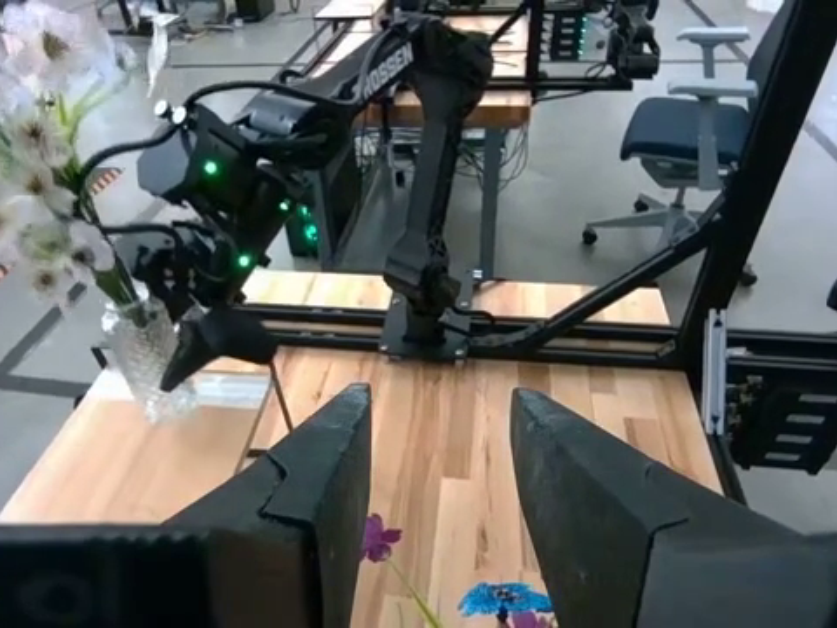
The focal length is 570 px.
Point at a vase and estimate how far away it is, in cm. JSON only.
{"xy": [140, 332], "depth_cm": 48.0}
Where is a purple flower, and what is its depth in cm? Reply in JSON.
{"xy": [381, 538], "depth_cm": 61.3}
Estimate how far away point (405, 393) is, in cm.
77.6
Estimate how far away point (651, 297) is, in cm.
89.1
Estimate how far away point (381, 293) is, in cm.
93.4
